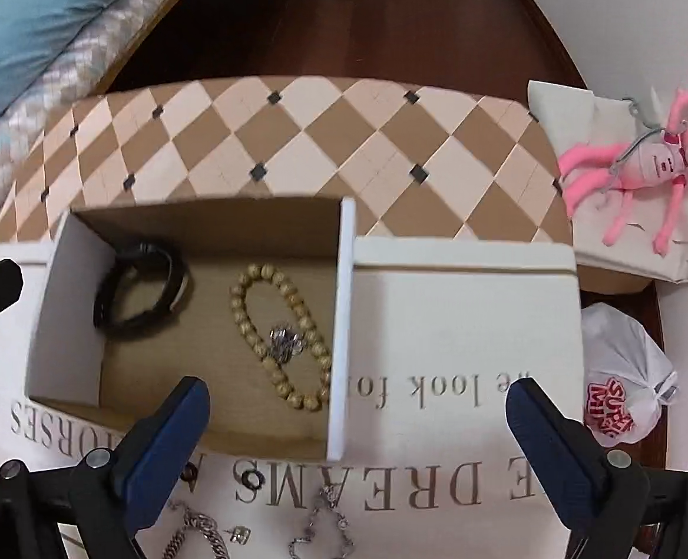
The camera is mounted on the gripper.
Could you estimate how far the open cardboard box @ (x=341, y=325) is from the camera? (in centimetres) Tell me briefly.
The depth of the open cardboard box @ (x=341, y=325) is 15 centimetres.
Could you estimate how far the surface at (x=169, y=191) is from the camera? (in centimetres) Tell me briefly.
The depth of the surface at (x=169, y=191) is 27 centimetres.
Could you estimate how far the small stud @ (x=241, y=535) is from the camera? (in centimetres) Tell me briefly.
The depth of the small stud @ (x=241, y=535) is 18 centimetres.
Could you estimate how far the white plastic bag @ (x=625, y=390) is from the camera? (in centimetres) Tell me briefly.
The depth of the white plastic bag @ (x=625, y=390) is 45 centimetres.
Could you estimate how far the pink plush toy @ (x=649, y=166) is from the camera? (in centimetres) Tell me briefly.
The depth of the pink plush toy @ (x=649, y=166) is 48 centimetres.
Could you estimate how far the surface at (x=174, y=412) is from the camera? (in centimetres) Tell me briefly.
The depth of the surface at (x=174, y=412) is 9 centimetres.
